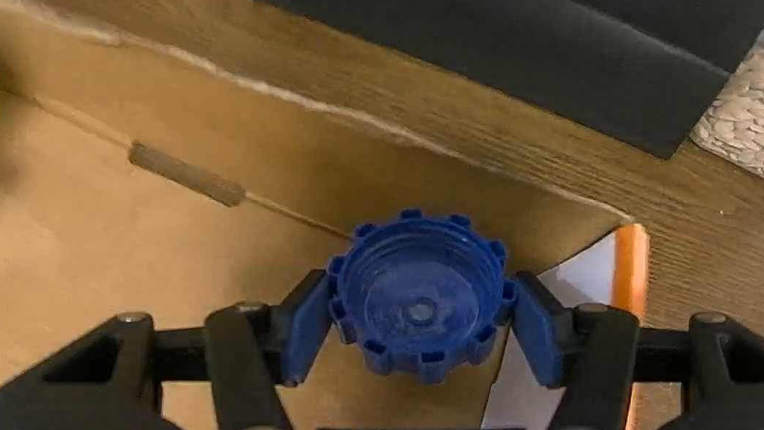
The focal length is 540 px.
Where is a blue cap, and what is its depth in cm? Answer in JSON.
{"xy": [419, 288], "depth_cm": 14.0}
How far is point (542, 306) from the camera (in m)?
0.109
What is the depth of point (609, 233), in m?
0.165
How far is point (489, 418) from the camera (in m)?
0.172
